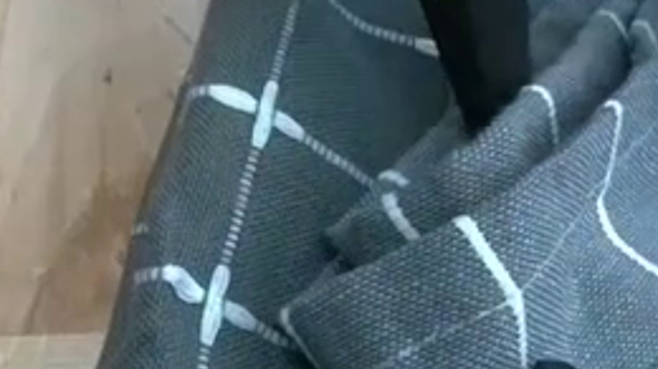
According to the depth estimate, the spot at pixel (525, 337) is 10.5 centimeters from the camera.
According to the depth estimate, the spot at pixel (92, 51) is 15.7 centimeters from the camera.
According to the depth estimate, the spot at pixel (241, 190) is 12.0 centimeters from the camera.
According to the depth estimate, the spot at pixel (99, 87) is 15.2 centimeters from the camera.
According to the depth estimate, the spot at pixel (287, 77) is 13.2 centimeters from the camera.
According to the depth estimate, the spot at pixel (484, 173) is 11.6 centimeters from the camera.
